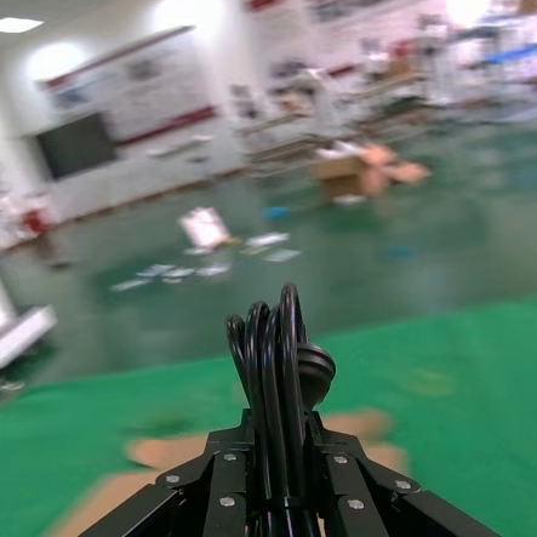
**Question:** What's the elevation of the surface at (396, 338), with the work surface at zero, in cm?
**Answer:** 0.0 centimeters

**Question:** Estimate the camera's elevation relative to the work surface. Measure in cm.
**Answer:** 35.1 centimeters

